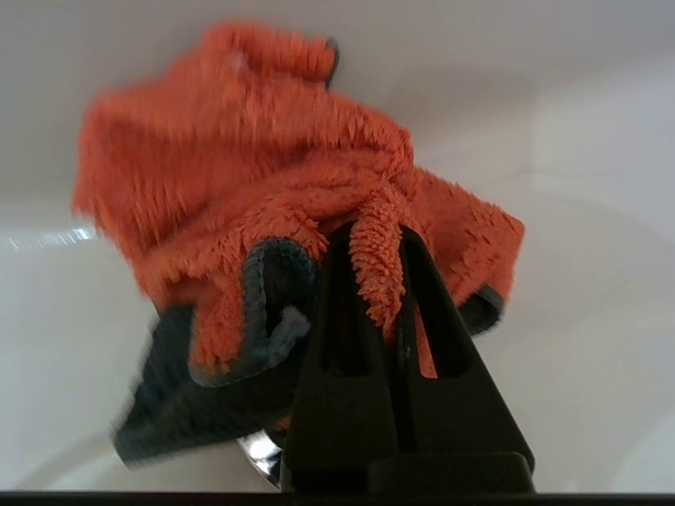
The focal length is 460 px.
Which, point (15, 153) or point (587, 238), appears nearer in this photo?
point (15, 153)

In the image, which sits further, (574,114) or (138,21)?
(574,114)

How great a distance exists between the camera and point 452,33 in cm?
14.5

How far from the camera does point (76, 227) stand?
156 mm

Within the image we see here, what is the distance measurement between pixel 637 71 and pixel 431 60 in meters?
0.075

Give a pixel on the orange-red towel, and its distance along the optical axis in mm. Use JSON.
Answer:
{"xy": [249, 190], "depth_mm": 131}

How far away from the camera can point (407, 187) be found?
12.6 cm

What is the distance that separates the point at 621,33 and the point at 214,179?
0.147m

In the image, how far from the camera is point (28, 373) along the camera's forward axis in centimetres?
14.7

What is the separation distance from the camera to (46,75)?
0.121m

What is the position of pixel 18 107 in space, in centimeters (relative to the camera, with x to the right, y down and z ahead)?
(-8.9, -4.1, 12.6)

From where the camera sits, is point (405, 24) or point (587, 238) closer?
point (405, 24)

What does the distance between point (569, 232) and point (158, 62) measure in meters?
0.144

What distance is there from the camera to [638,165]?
6.37 inches

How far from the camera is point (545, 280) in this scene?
0.160m

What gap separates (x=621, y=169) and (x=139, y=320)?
0.579 ft

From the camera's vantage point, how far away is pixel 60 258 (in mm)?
153

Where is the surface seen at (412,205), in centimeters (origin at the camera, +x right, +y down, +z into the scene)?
(2.0, -1.3, 12.6)
